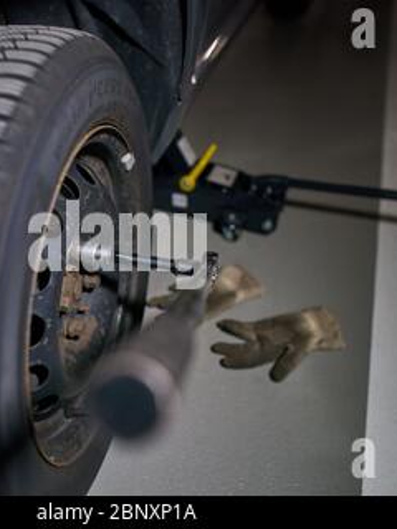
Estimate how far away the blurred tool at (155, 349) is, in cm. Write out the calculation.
Edges: (87, 398), (219, 266)
True span across the line of sight: about 17.3 cm
Span in pixels = sqrt((219 - 87)^2 + (398 - 266)^2) = 187 px
Focal length: about 670 px
Depth = focal length * true span / span in pixels = 670 * 17.3 / 187 = 62.0 cm
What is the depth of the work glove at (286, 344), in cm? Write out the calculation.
Edges: (211, 351), (343, 332)
True span across the line of sight: about 29.9 cm
Span in pixels = sqrt((343 - 211)^2 + (351 - 332)^2) = 133 px
Depth = focal length * true span / span in pixels = 670 * 29.9 / 133 = 150.6 cm
